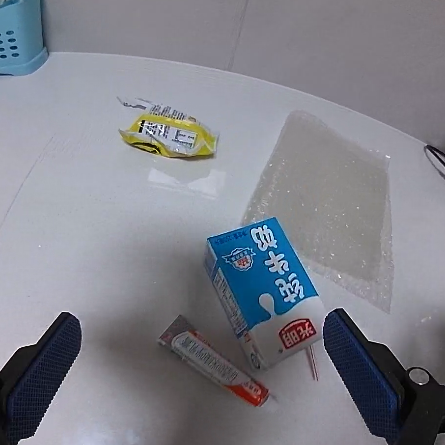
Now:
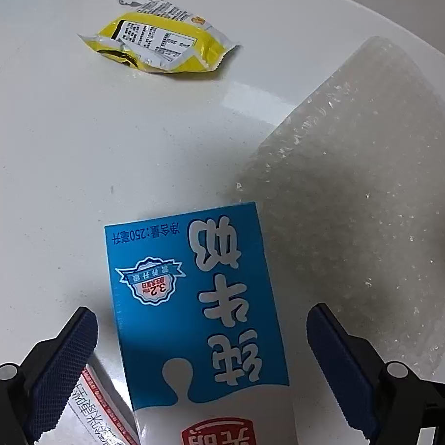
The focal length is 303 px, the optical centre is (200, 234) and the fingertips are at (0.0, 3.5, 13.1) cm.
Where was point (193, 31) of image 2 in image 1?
[193, 127]
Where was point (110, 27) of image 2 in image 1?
[136, 125]
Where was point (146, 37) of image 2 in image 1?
[163, 133]
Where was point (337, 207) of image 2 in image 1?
[302, 217]
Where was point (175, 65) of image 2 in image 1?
[194, 151]
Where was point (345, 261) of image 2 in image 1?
[315, 244]
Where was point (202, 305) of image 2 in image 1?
[267, 266]
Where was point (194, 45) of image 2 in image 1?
[198, 137]
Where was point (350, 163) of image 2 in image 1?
[302, 192]
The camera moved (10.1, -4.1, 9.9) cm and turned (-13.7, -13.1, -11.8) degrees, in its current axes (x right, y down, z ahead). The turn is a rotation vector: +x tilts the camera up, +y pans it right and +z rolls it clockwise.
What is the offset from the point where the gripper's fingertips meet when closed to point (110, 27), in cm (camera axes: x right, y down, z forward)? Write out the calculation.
Same point in image 1: (136, 125)
Lens distortion: too large to triangulate
Estimated depth ≈ 18.4 cm
Right of the camera ≈ -6.9 cm
Down from the camera ≈ -15.8 cm
Offset = (right, down, depth) - fingertips = (-6.9, -15.8, 18.4) - (0.0, 3.5, 13.1) = (-6.9, -19.3, 5.3) cm
Between the fingers? no
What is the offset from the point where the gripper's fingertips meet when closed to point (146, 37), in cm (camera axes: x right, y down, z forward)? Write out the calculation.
Same point in image 1: (163, 133)
Lens distortion: too large to triangulate
Estimated depth ≈ 17.9 cm
Right of the camera ≈ -3.8 cm
Down from the camera ≈ -13.9 cm
Offset = (right, down, depth) - fingertips = (-3.8, -13.9, 17.9) - (0.0, 3.5, 13.1) = (-3.8, -17.4, 4.8) cm
Between the fingers? no
